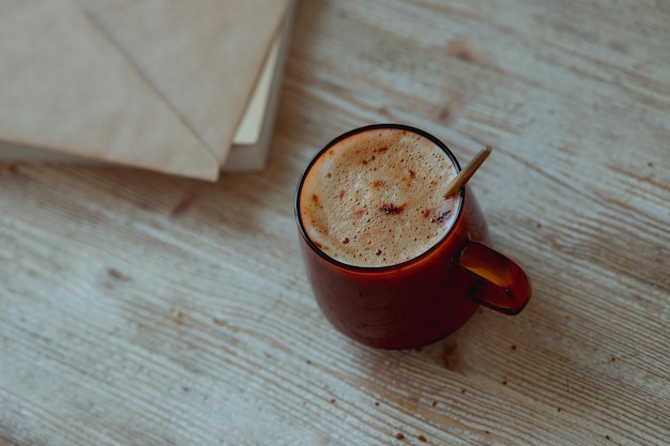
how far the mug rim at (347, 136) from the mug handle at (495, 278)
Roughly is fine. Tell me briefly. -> 11 centimetres
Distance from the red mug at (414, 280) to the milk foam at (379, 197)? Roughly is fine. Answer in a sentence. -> I'd say 5 centimetres.
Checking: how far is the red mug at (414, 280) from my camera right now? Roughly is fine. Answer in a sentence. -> Its depth is about 53 centimetres.
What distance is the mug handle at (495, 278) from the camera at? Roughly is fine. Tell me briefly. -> Maybe 53 centimetres.
